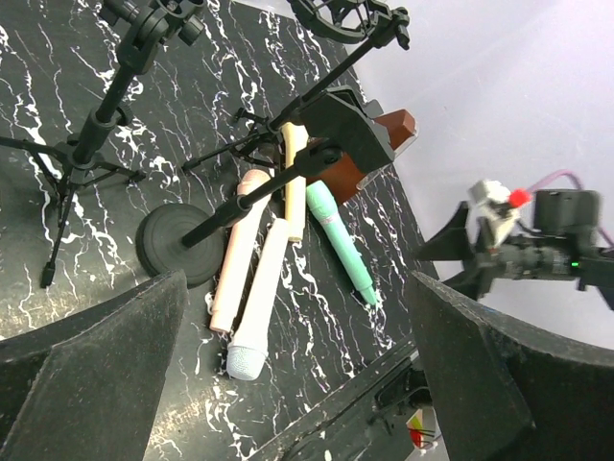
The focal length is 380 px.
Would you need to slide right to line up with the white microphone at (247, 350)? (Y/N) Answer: N
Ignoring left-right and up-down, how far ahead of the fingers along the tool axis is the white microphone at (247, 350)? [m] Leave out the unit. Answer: 0.096
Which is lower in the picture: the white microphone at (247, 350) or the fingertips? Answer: the white microphone at (247, 350)
